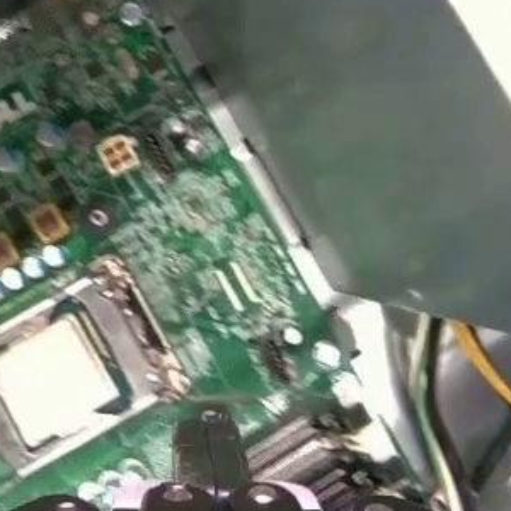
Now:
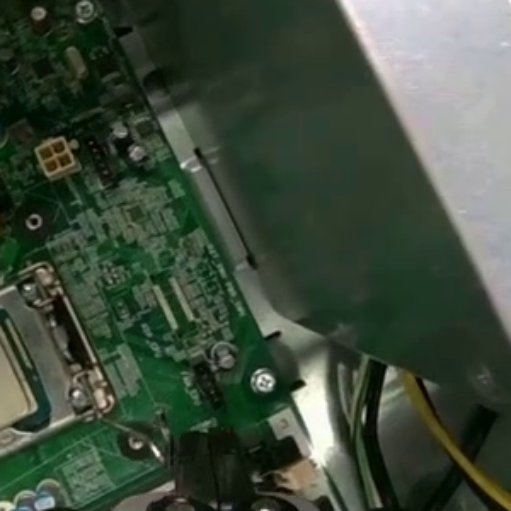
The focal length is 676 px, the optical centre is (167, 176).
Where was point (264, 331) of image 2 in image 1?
[323, 306]
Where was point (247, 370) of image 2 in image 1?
[311, 344]
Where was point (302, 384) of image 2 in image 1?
[359, 353]
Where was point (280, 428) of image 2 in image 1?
[343, 396]
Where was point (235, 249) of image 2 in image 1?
[290, 231]
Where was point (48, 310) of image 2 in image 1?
[123, 300]
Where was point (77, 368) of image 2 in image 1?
[153, 353]
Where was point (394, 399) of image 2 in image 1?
[448, 362]
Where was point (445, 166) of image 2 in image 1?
out of view
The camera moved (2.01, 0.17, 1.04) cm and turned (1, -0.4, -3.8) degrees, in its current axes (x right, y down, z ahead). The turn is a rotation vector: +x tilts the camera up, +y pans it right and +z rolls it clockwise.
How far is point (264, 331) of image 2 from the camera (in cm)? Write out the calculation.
Match in image 1: (323, 306)
Lens distortion: small
With the camera's turn undone = (323, 306) rotated by (-1, 0.4, 3.8) degrees = (319, 329)
Disparity in x = 319 - 264 = 55 px
Pixels from centre = 319 - 167 = 152 px
Depth = (focal length * move right - pixels from centre * move ahead) / disparity = (676 * 2.01 - 152 * 1.04) / 55 = (1358.76 - 158.08) / 55 = 1200.68 / 55 = 21.8 cm
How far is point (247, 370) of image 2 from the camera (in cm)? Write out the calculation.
Match in image 1: (311, 344)
Lens distortion: small
With the camera's turn undone = (311, 344) rotated by (-1, 0.4, 3.8) degrees = (305, 366)
Disparity in x = 305 - 247 = 58 px
Pixels from centre = 305 - 167 = 138 px
Depth = (focal length * move right - pixels from centre * move ahead) / disparity = (676 * 2.01 - 138 * 1.04) / 58 = (1358.76 - 143.52) / 58 = 1215.24 / 58 = 21.0 cm
